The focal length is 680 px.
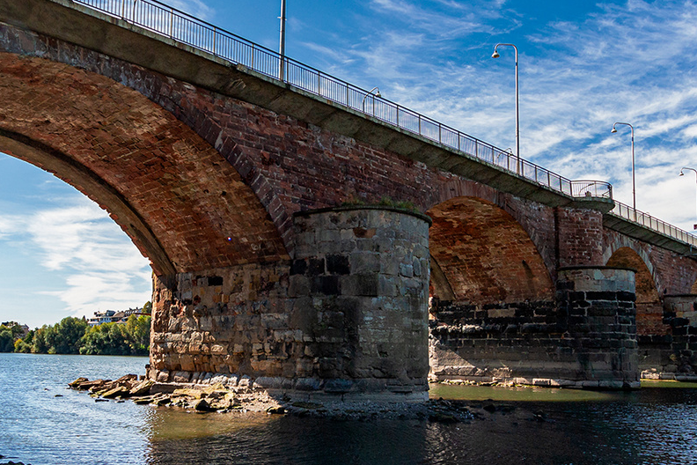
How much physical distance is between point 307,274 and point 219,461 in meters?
8.31

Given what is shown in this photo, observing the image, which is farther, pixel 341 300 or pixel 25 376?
pixel 25 376

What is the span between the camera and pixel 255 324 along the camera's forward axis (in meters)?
19.1

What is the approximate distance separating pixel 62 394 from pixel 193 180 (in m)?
11.2

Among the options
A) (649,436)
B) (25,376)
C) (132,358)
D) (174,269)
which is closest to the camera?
(649,436)

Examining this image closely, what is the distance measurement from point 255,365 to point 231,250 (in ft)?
11.7

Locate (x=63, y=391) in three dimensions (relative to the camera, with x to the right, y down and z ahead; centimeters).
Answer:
(-1139, 633, 2560)

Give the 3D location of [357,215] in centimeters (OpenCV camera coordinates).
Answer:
(16, -44, 1824)

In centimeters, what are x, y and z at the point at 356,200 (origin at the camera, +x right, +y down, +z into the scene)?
(14, -90, 1978)

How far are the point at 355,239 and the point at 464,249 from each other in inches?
520

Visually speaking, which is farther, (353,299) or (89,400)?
(89,400)

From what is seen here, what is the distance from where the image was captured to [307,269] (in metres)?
18.1

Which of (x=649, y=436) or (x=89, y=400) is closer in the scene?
(x=649, y=436)

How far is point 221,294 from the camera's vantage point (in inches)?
807

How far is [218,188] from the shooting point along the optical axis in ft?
59.2

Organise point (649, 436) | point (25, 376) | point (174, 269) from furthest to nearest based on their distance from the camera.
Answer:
1. point (25, 376)
2. point (174, 269)
3. point (649, 436)

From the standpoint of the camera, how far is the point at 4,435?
486 inches

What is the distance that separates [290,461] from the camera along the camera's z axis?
10530 mm

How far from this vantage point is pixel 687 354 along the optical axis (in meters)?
39.3

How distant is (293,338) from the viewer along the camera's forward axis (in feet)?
59.3

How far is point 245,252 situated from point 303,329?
10.4 feet

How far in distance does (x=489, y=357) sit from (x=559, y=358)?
3.10 m

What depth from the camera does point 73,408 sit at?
60.6 feet
